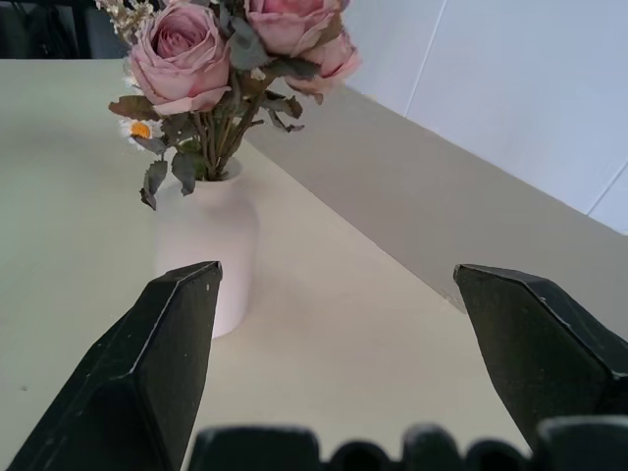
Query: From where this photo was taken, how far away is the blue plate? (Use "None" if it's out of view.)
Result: None
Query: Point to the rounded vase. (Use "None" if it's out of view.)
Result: x=205, y=251
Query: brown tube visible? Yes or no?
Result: no
